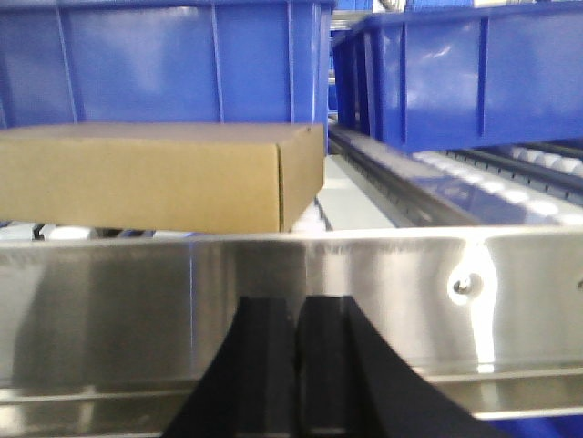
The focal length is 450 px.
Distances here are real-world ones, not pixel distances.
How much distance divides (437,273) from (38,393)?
195 millimetres

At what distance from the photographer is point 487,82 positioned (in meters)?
0.556

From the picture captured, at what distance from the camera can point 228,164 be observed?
259mm

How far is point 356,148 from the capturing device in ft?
1.620

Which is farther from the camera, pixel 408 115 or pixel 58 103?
pixel 408 115

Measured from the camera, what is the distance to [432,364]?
8.35 inches

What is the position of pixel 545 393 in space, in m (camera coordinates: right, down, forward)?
(0.121, 0.090, 0.216)

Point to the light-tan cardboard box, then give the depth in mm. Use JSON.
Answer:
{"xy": [156, 178], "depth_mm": 277}

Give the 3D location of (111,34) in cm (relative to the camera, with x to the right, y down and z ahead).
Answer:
(-16.8, -15.9, 42.5)

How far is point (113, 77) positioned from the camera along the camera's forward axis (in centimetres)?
44.0

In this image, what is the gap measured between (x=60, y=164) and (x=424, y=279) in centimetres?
23.6

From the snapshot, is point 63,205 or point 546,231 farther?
point 63,205

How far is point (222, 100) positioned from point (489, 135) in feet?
1.132

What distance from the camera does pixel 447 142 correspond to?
584mm

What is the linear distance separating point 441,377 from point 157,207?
0.186 meters

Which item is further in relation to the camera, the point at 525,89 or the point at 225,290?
the point at 525,89

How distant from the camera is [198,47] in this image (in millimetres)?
428

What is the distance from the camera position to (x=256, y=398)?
7.4 cm
